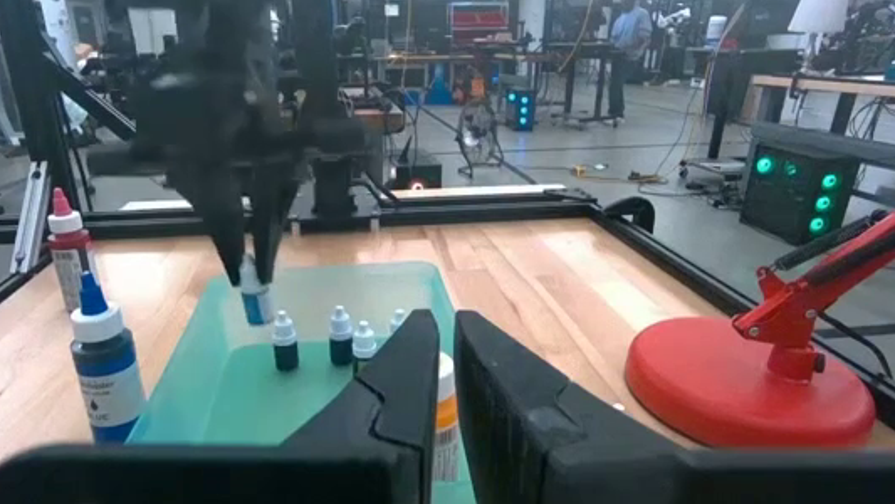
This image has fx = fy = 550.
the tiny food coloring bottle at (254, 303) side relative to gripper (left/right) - Left
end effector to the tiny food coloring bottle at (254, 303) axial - 0.24 m
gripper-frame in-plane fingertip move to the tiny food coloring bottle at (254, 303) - 0.10 m left / 0.10 m down
